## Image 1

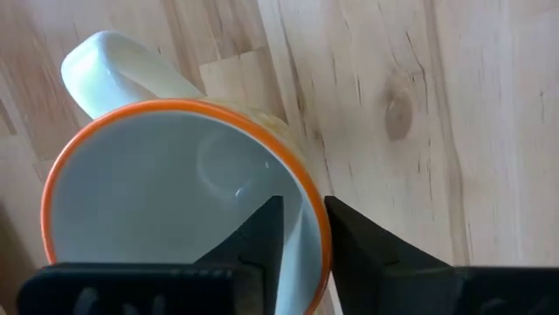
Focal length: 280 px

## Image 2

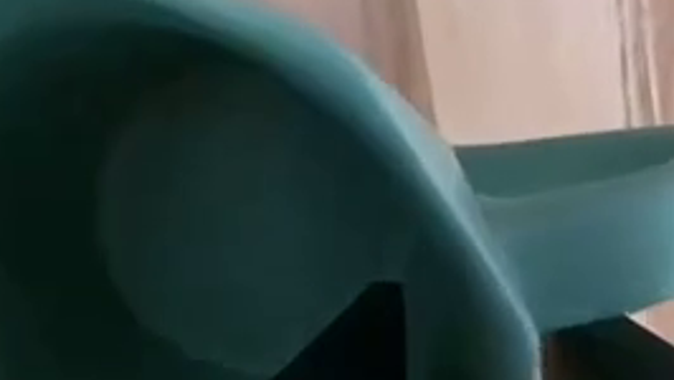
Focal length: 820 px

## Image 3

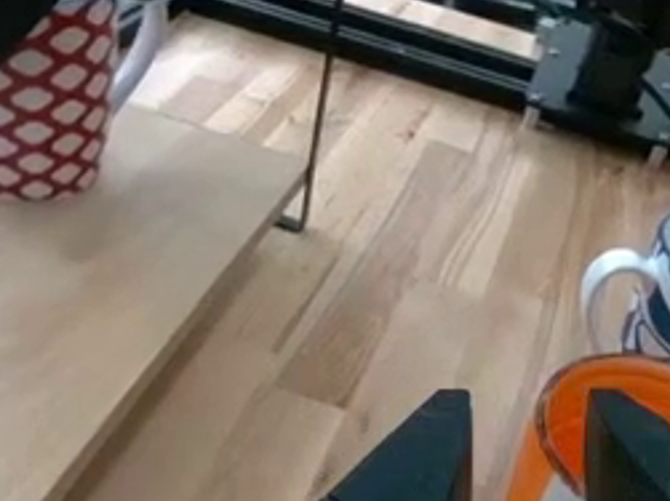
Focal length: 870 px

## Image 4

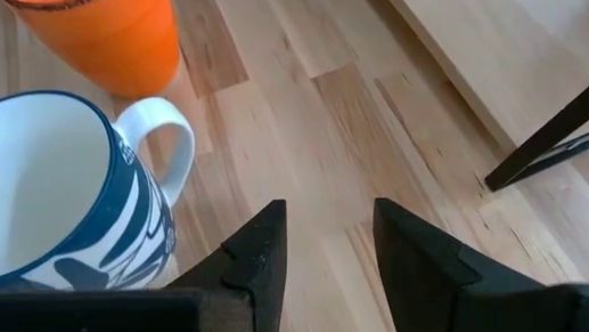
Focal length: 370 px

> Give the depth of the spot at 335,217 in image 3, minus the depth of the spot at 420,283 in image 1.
50.5 cm.
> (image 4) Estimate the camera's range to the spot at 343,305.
21.7 cm.
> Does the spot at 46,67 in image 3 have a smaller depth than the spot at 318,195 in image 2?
Nope.
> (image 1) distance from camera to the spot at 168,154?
12.7 cm.
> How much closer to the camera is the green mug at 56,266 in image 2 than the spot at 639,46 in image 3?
50.6 cm.
